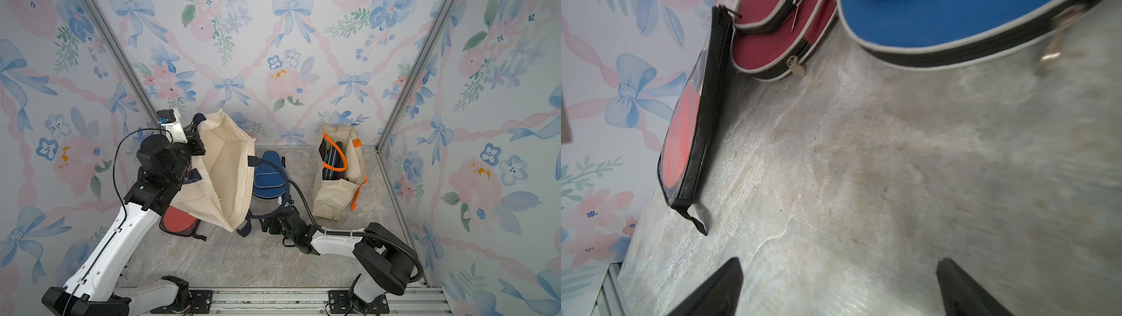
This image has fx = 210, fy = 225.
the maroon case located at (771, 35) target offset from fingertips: Left 3.4 inches, up 3.6 inches and forward 7.9 inches
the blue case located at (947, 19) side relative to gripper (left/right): Right
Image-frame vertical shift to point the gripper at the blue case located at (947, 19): Up
